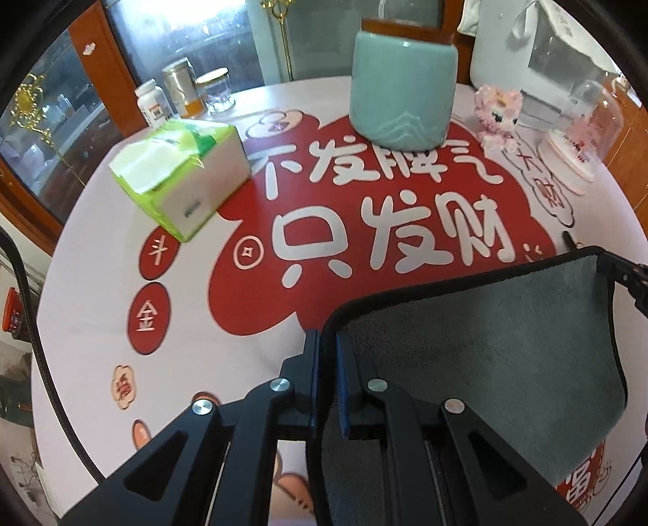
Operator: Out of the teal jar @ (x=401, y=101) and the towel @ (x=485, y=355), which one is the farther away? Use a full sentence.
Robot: Of the teal jar @ (x=401, y=101) and the towel @ (x=485, y=355), the more remote from the camera is the teal jar.
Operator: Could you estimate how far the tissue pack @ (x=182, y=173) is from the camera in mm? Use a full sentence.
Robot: From the viewpoint of this photo, the tissue pack @ (x=182, y=173) is 161 millimeters away.
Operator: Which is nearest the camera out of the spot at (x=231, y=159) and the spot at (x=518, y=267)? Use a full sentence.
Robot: Of the spot at (x=231, y=159) and the spot at (x=518, y=267), the camera is closer to the spot at (x=518, y=267).
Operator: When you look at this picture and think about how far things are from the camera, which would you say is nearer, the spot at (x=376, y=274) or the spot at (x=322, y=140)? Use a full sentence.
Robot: Of the spot at (x=376, y=274) and the spot at (x=322, y=140), the shallower in depth is the spot at (x=376, y=274).
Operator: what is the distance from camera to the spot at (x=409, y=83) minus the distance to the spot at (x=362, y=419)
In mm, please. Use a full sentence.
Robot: The additional distance from the camera to the spot at (x=409, y=83), beyond the spot at (x=362, y=419), is 89 millimeters.
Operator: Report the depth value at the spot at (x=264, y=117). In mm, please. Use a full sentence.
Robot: The distance from the camera to the spot at (x=264, y=117) comes out to 286 millimeters.
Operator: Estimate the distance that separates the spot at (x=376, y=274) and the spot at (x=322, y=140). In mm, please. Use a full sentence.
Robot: The straight-line distance between the spot at (x=376, y=274) and the spot at (x=322, y=140) is 171 millimeters.
